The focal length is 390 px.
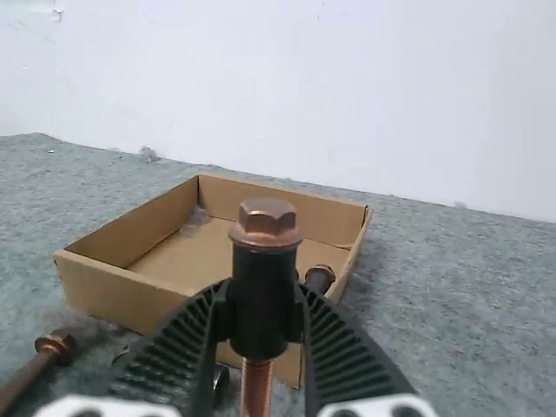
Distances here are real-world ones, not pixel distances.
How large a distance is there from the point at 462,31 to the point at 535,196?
0.558 feet

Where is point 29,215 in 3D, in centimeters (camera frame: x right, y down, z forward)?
(-23.8, 0.6, 36.3)

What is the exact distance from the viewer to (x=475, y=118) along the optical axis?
14.75 inches

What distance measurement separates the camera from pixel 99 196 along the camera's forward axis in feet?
1.34

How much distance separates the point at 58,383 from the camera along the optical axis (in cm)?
18.7

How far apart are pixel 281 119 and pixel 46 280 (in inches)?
11.23

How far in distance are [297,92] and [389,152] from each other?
0.12m

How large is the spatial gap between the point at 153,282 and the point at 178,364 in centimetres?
12.3

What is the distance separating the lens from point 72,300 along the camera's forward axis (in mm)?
232

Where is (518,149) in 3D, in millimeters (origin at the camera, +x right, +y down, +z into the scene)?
(218, -56, 370)

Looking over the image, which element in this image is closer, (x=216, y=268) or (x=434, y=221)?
(x=216, y=268)

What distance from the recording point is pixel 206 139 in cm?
49.9

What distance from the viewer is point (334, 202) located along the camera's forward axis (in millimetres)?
304

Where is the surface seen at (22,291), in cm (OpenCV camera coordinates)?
(-17.2, 5.3, 25.5)

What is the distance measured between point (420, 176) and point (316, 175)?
114mm

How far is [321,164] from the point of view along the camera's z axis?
1.478 feet

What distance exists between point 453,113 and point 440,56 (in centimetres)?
5.4

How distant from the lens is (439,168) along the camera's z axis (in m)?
0.40

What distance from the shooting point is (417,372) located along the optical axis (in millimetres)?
201

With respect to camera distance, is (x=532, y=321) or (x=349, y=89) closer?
(x=532, y=321)

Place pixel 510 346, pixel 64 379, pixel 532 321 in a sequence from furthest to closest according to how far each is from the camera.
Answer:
pixel 532 321 > pixel 510 346 > pixel 64 379

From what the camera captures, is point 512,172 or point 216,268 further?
point 512,172

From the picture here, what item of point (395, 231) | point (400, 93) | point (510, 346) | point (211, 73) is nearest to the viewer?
point (510, 346)
